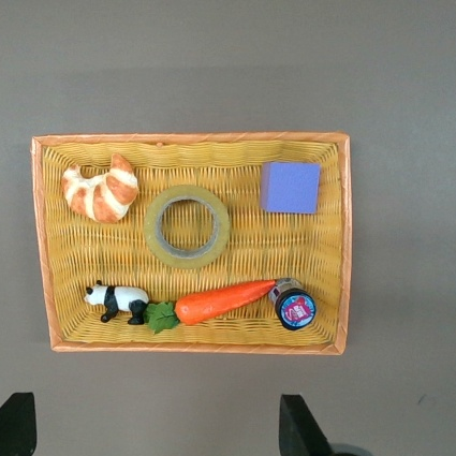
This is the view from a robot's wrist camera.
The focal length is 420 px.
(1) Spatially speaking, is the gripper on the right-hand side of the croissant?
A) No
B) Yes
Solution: B
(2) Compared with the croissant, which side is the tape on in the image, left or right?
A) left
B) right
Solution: B
